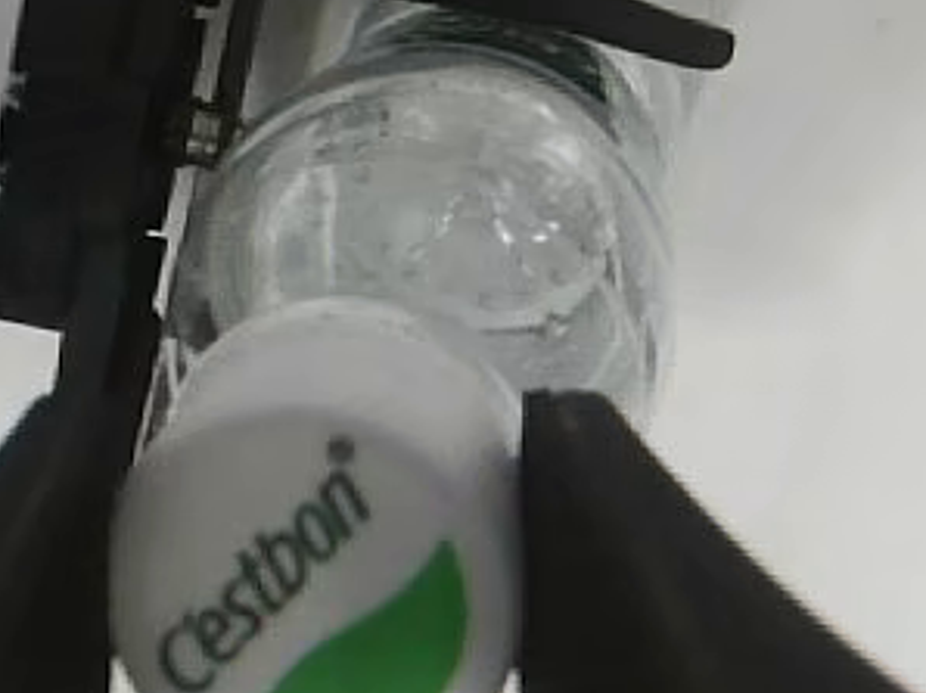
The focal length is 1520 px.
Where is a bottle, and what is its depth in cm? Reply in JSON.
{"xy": [470, 212], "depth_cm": 15.6}
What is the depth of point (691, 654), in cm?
8.1
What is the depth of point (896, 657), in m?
0.29
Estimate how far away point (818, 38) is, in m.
0.27
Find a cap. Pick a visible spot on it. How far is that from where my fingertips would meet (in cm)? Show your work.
Where the fingertips would meet: at (322, 505), depth ≈ 12.1 cm
Cap: at (321, 573), depth ≈ 10.5 cm
Ahead = object depth - fingertip depth = 10.5 - 12.1 = -1.6 cm
Right of the fingertips ≈ 0.0 cm
Down from the fingertips ≈ 0.1 cm
Total distance = √(ahead² + right² + down²) = √((-1.6)² + 0.0² + 0.1²) = 1.6 cm
